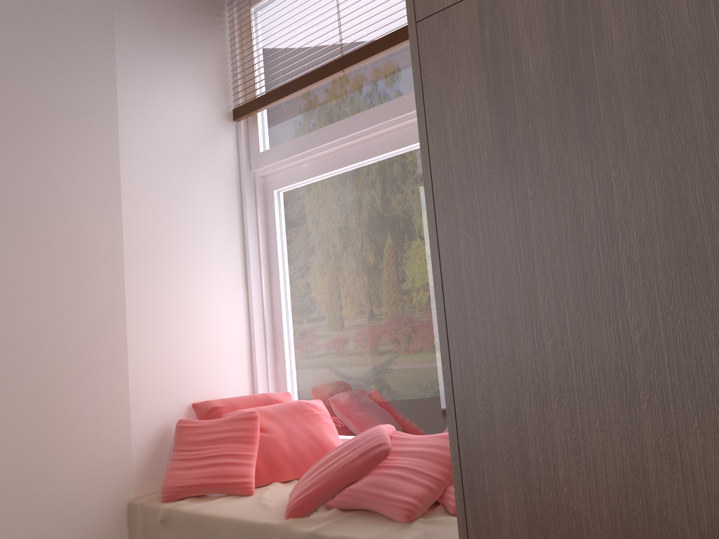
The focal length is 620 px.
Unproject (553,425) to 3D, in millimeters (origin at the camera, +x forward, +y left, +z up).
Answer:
(1277, -398, -321)

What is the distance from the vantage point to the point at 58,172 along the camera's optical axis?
7.59 feet

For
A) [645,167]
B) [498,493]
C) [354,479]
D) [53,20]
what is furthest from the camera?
[53,20]

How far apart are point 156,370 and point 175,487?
18.8 inches

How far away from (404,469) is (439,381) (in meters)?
0.54

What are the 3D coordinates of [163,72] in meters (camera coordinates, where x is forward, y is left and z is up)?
(2.67, 0.84, 0.85)

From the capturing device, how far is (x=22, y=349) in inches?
85.0

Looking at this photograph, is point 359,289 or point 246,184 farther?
point 246,184

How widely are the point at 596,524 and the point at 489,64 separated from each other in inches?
39.0

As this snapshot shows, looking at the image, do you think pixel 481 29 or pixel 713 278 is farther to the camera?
pixel 481 29

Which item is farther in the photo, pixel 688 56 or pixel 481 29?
pixel 481 29

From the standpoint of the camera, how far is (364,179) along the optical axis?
2.58 meters

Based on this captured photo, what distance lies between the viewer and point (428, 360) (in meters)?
2.34

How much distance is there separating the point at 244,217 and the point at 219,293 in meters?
0.39

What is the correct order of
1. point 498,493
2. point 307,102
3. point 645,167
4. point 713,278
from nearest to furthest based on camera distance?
point 713,278 < point 645,167 < point 498,493 < point 307,102

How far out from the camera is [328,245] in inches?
106

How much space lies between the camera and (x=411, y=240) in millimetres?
2413

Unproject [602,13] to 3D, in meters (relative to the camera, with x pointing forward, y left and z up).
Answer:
(1.24, -0.49, 0.51)

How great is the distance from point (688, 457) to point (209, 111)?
2.38m

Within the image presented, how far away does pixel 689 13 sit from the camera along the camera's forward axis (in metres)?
1.14

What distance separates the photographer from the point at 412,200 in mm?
2415

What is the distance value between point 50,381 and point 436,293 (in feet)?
4.93

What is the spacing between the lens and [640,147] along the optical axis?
119cm
